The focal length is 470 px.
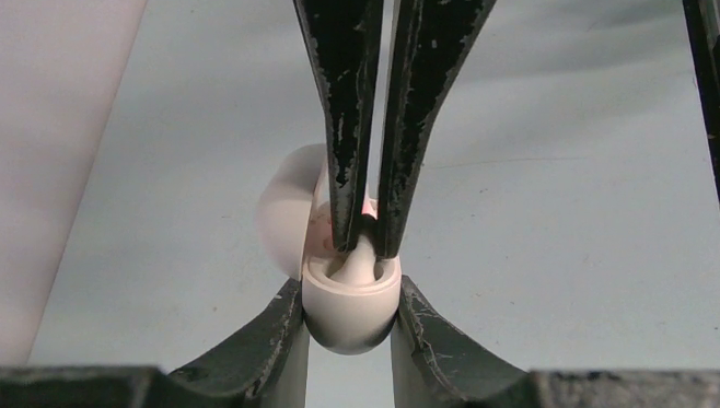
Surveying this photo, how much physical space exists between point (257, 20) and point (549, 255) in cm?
49.0

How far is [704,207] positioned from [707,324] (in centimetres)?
9.4

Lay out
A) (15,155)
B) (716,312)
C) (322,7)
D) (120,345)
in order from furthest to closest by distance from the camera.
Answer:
(15,155)
(120,345)
(716,312)
(322,7)

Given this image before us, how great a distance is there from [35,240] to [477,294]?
1.729ft

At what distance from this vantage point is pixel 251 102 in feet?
1.938

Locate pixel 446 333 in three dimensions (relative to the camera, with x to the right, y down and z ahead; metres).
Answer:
(0.018, 0.027, 0.097)

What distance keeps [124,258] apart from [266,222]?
0.515 meters

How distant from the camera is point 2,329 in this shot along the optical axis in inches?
20.73

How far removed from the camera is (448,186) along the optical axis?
1.493ft

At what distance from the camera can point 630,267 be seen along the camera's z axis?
14.69 inches

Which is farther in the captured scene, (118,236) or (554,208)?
(118,236)

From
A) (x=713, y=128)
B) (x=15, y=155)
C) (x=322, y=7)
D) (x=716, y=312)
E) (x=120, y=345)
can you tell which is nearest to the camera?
(x=322, y=7)

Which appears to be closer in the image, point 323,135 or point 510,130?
point 510,130

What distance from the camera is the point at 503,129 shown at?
46.0 cm

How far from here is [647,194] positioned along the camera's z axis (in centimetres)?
39.2

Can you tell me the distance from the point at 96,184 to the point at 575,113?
0.584m

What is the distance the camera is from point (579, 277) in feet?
1.255

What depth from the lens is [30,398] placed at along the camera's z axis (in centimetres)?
3.2

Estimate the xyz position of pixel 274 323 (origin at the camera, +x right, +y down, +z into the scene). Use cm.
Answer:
(-1.9, 2.6, 10.2)

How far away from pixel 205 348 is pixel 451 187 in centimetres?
29.4

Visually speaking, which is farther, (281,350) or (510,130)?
(510,130)

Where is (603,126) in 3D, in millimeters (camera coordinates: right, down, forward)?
(221, -70, 430)

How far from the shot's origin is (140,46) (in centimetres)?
71.9
